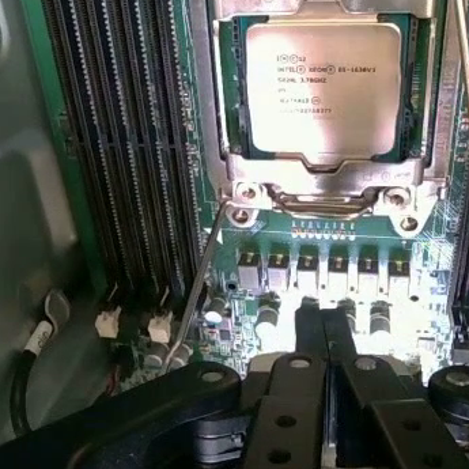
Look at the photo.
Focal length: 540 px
| breadth of the cpu near x=321, y=89 (centimeters) | 4.4 |
